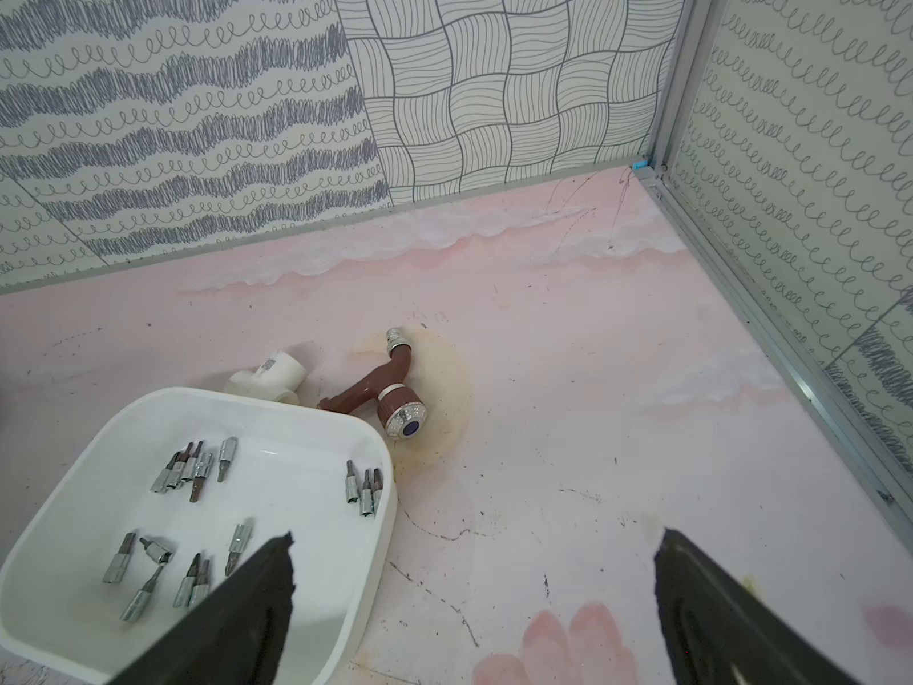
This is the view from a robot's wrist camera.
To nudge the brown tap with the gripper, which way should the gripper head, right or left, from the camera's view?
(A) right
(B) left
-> B
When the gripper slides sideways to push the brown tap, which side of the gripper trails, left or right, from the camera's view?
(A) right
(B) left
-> A
